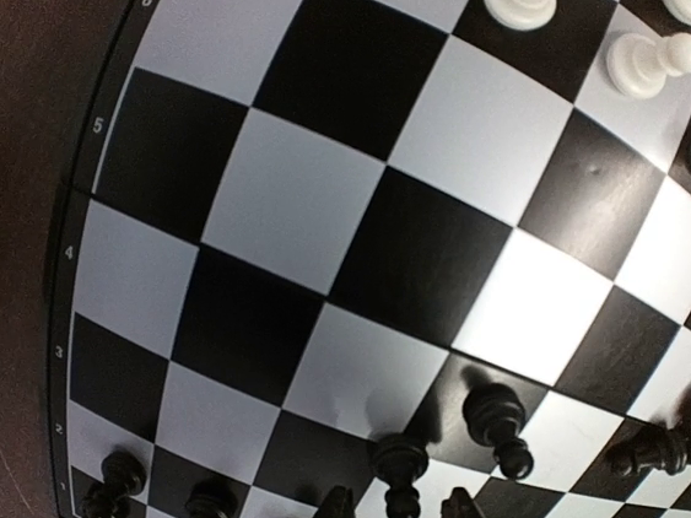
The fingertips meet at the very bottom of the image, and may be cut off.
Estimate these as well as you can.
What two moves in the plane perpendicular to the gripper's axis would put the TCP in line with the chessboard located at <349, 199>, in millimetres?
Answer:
Left 11mm, then up 69mm
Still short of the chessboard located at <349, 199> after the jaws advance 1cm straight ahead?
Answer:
Yep
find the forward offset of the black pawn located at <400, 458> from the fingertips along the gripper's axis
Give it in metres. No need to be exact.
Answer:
0.01m
